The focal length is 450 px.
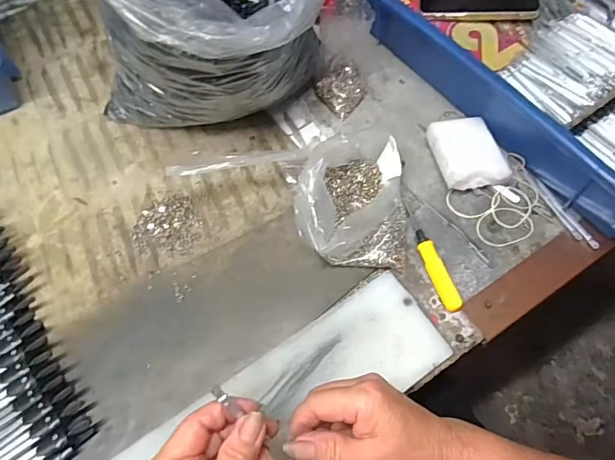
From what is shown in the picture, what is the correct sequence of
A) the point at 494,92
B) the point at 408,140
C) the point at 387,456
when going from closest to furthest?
the point at 387,456, the point at 494,92, the point at 408,140

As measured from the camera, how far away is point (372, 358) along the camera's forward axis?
1.223 ft

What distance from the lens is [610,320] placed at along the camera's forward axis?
1.000 metres

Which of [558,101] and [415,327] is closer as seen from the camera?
[415,327]

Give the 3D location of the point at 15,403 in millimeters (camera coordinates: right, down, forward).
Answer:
(-231, 138, 366)

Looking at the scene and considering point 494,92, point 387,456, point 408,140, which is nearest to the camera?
point 387,456

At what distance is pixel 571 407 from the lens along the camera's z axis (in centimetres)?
90.9

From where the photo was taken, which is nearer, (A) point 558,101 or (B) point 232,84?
(B) point 232,84

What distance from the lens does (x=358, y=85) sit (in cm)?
50.9

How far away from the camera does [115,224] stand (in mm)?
463

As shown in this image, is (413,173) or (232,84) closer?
(232,84)

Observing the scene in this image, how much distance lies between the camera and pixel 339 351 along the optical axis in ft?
1.243

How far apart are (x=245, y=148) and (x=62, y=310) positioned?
0.783 feet

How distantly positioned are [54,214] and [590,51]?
1.906 ft

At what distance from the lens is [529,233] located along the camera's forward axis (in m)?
0.428

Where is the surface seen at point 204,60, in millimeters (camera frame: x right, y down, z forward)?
(-79, -131, 357)

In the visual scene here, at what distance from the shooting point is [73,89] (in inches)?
21.57

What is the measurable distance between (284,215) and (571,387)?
0.838 m

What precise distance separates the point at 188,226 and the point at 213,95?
0.421 feet

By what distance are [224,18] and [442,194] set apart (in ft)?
0.855

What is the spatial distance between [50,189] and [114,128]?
9.4 centimetres

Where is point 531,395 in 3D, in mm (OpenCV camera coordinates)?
(484, 358, 932)

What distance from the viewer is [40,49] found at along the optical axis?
57.3cm
